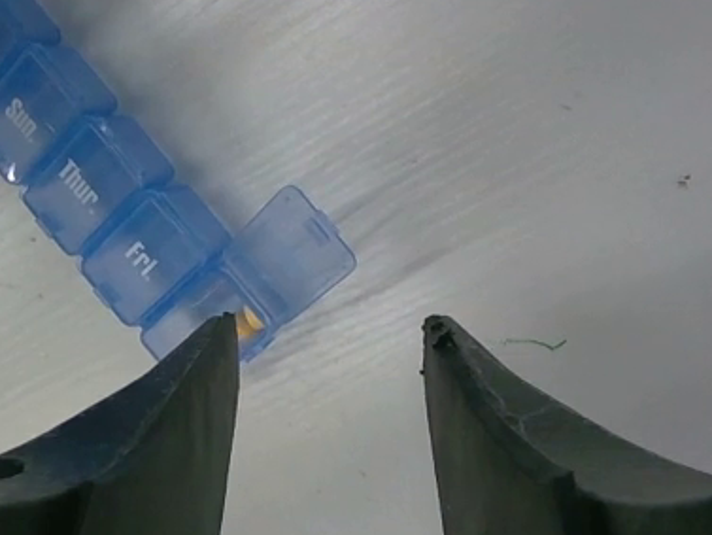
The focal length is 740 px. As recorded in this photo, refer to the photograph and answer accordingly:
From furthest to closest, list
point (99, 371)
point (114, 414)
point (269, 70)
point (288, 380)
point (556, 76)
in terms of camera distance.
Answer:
point (99, 371), point (288, 380), point (269, 70), point (556, 76), point (114, 414)

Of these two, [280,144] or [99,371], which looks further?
[99,371]

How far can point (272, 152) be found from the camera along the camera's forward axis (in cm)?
22.1

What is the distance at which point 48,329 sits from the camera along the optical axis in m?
0.262

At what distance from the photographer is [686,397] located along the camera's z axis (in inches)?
8.09

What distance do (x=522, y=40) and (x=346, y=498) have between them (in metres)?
0.152

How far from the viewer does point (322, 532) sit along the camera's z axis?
25.1 cm

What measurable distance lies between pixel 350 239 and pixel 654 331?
0.089m

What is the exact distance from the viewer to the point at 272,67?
8.41 inches

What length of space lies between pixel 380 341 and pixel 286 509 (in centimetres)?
7.2

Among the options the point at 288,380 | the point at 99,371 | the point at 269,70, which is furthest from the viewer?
the point at 99,371

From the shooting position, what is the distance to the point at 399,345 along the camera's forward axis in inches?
8.88

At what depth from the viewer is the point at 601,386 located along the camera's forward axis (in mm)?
211

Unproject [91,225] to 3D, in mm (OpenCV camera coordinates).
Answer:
(-79, -13, 219)

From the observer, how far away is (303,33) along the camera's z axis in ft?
0.684

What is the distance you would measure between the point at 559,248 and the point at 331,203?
0.067m

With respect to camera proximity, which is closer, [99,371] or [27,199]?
[27,199]

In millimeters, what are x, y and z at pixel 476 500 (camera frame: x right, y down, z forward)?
(16, 31, 99)

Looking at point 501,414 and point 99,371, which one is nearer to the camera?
point 501,414

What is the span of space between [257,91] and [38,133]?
67mm

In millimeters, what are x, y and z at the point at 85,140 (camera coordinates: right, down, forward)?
(-79, -37, 213)

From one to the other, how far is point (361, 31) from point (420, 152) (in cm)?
3.7

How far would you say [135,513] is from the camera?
7.6 cm
